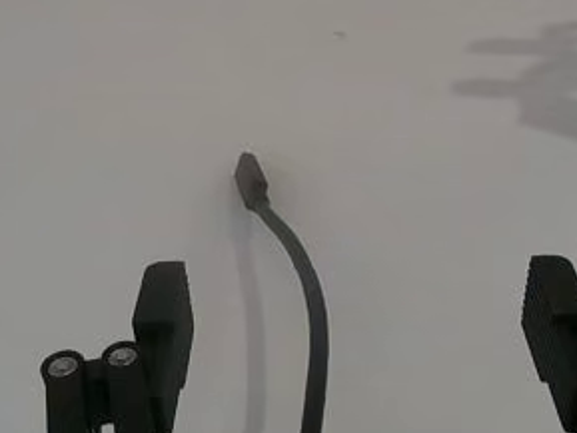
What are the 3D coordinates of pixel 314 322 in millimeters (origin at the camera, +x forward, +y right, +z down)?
(281, 10, 38)

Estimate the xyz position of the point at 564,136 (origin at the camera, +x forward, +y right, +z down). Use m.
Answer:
(0.328, 0.117, -0.034)

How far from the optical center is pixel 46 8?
0.47m

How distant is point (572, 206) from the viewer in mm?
298

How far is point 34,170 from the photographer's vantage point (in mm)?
360

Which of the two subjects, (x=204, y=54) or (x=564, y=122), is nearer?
(x=564, y=122)

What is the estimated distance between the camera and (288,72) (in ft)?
1.29

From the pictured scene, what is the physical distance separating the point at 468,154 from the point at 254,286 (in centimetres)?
10.8

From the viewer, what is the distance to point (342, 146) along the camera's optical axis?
0.35 meters

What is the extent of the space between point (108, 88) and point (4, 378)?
0.572ft

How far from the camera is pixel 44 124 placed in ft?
1.27

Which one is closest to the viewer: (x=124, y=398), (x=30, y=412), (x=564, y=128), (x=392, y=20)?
(x=124, y=398)

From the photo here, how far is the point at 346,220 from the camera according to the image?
314 millimetres

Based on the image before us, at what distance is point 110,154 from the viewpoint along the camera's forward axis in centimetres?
36.3

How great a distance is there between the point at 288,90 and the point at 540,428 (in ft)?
0.69

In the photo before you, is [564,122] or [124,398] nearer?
[124,398]

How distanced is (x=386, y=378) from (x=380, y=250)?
57 mm

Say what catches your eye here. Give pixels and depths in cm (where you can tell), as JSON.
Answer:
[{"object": "plug", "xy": [250, 180], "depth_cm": 33.4}, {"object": "cable", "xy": [314, 338]}]
